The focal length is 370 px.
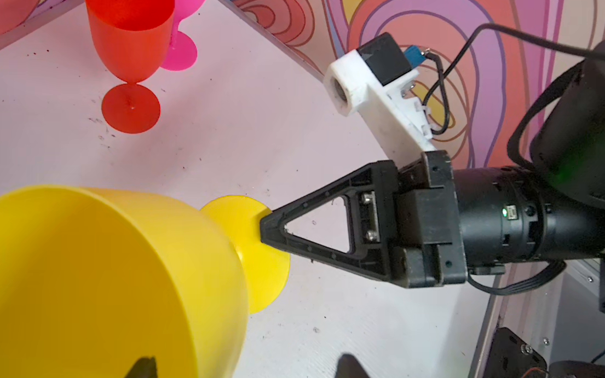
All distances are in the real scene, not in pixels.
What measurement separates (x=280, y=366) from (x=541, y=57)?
0.471 metres

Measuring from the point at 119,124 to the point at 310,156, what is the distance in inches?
10.49

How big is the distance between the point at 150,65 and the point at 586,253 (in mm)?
372

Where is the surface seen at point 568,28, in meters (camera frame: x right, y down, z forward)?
(0.298, -0.175, 0.477)

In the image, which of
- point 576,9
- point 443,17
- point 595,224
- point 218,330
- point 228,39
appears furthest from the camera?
point 228,39

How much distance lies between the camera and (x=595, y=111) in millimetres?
193

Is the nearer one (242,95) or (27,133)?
(27,133)

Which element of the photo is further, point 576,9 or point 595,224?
point 576,9

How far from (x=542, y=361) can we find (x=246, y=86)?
0.522 metres

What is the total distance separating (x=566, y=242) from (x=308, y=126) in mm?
372

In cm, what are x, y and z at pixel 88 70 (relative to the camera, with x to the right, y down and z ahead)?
(-29.2, -15.1, 45.2)

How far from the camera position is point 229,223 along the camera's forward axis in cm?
24.0

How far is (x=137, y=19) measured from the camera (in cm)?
36.7

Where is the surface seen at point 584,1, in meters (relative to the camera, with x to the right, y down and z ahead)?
(0.300, -0.193, 0.453)

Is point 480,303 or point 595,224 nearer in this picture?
point 595,224

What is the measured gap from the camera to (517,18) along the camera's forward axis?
49.1 centimetres

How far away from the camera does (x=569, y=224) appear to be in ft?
0.775

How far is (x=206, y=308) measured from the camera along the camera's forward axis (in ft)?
0.310

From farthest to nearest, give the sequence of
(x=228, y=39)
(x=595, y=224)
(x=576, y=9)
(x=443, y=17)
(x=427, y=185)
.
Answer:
1. (x=228, y=39)
2. (x=443, y=17)
3. (x=576, y=9)
4. (x=595, y=224)
5. (x=427, y=185)

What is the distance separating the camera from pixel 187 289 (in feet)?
0.288

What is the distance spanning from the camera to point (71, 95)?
0.429 m

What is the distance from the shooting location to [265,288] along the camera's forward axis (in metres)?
0.239

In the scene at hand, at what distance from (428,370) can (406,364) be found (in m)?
0.029
